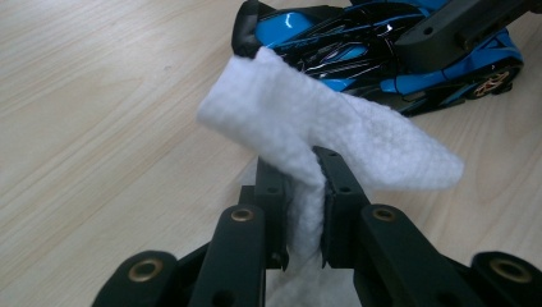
Please report the distance between the lens and the point at column 267, row 19. Round it.
Answer:
approximately 0.13 m
Please identify which of the point at column 114, row 149 and the white wipe at column 320, row 131 is nearest the camera.
Answer:
the white wipe at column 320, row 131
Tell me the distance from the camera to the point at column 123, row 109. Round it.
Answer:
approximately 0.14 m
Determine whether the point at column 339, row 31 or the point at column 111, row 56 is closer to the camera.
Answer:
the point at column 339, row 31
What's the range from the camera to the point at column 154, row 113? Round it.
Answer:
approximately 0.14 m
what depth is the point at column 184, row 123 at
Round it.
Answer:
approximately 0.13 m
